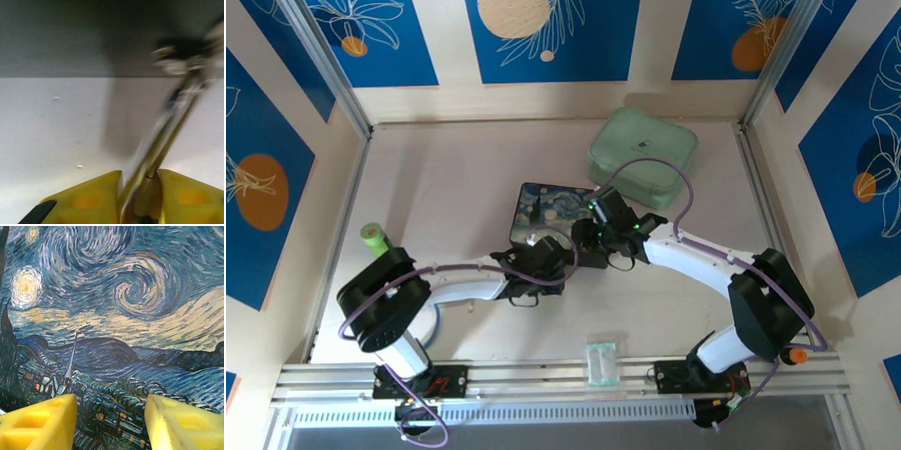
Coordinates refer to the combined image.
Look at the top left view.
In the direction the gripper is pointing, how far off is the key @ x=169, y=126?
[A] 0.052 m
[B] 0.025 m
B
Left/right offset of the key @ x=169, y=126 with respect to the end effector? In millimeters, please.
Right 17 mm
